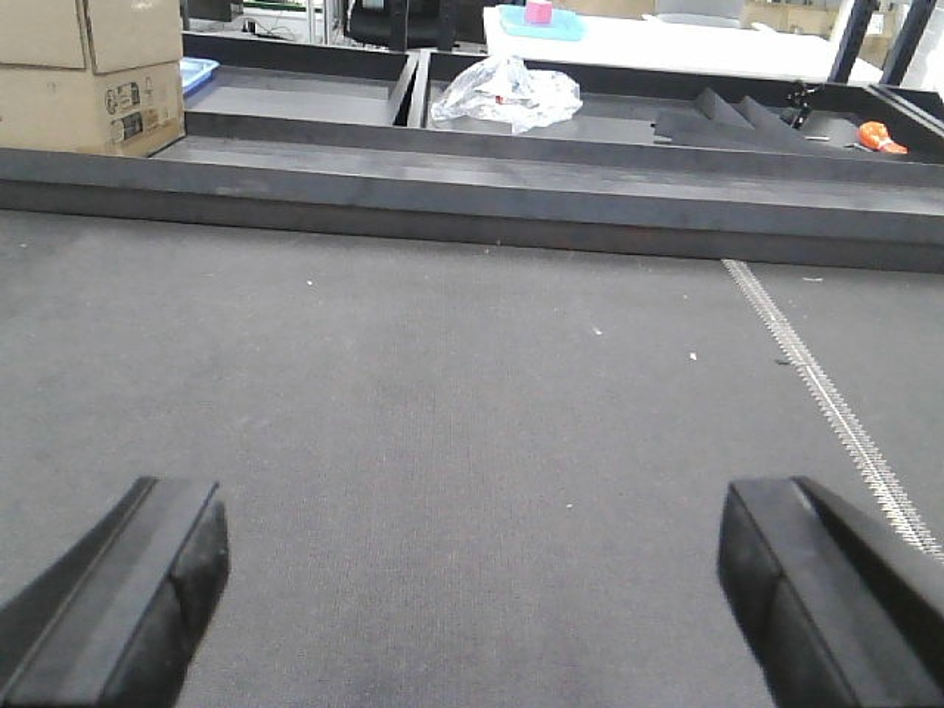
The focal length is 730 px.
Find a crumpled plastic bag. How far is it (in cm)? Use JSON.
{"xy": [509, 92], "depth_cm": 163.7}
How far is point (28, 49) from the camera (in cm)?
76.9
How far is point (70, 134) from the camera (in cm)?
83.0
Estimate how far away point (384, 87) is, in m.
1.767
